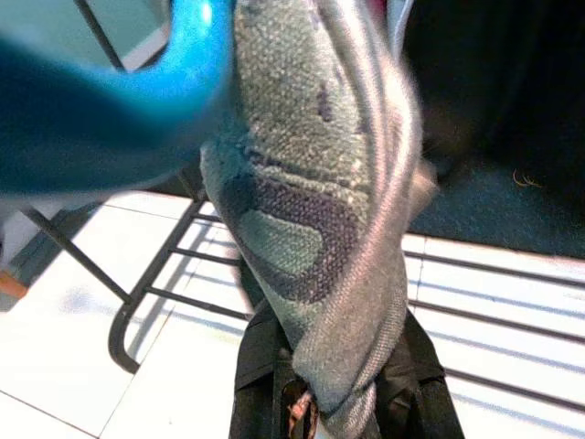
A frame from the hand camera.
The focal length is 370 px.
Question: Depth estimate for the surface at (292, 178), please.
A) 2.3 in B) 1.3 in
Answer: A

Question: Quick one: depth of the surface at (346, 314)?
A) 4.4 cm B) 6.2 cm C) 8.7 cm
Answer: B

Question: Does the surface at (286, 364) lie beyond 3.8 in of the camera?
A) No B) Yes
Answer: A

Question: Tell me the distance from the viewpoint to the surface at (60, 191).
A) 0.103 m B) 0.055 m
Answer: B

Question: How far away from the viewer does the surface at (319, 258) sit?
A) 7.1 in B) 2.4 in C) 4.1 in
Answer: B

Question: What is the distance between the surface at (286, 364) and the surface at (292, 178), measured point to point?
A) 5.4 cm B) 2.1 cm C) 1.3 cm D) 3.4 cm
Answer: D

